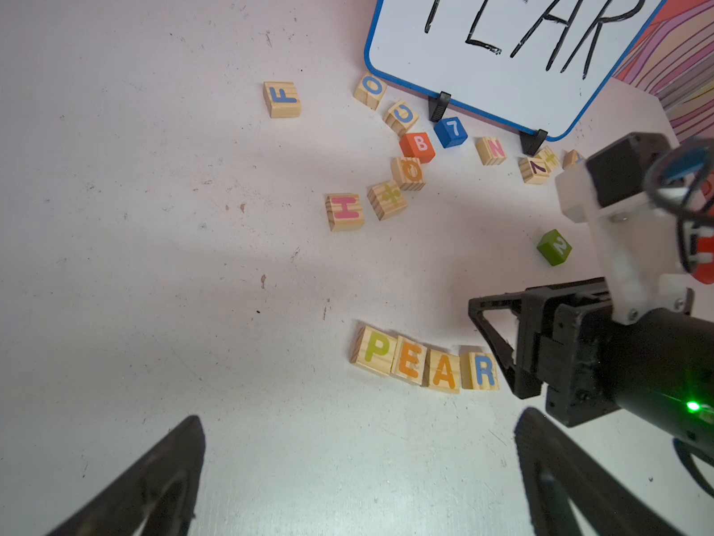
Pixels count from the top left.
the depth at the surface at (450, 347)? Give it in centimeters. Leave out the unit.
28.4
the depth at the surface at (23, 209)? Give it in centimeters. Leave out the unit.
19.6
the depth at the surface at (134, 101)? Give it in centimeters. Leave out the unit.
24.6
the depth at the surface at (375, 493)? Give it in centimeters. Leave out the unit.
22.3
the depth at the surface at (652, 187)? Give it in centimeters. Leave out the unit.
15.8
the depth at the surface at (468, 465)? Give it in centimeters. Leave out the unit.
25.5
